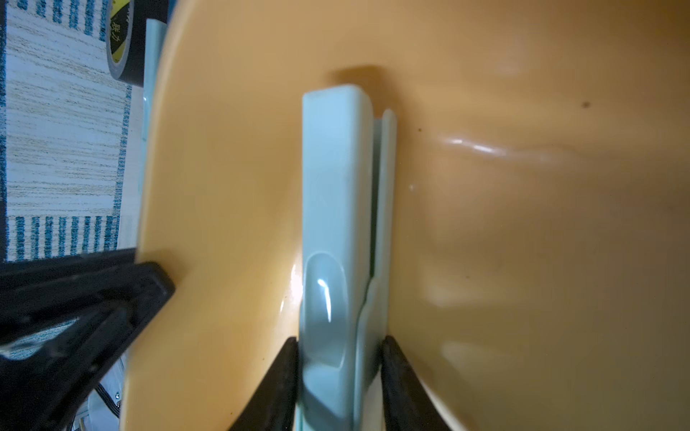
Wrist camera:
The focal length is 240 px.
<question>Estimate the distance between the camera and the pale green pliers at x=336, y=186. [inches]</question>
<answer>2.8</answer>
<question>From the viewpoint of this shot, is the surface at x=400, y=358 under 2.3 in away?</question>
<answer>No.</answer>
<question>How far apart, point to point, are the pale green pliers at x=336, y=186 and the surface at x=203, y=416? [inches]</question>
<answer>5.2</answer>
<question>Is the surface at x=78, y=187 nearer the camera than the surface at x=99, y=365, or is it the reverse?</question>
<answer>surface at x=99, y=365</answer>
<question>Distance of the surface at x=491, y=84 from the lens? [inches]</question>
<answer>2.6</answer>
